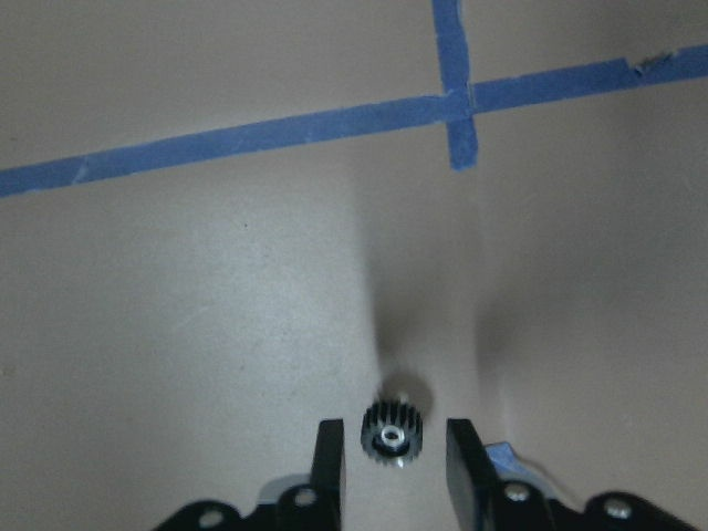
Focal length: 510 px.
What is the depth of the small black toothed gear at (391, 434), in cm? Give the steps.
Physical size ≈ 2.2 cm
Endpoints: (387, 463), (396, 401)
Size in the image = √((396 - 387)² + (463 - 401)²) = 63 px
Depth = focal length · physical size / size in the image = 510 · 2.2 / 63 = 17.8 cm
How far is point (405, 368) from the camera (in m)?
0.190
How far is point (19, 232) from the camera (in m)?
0.198
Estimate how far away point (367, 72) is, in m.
0.175
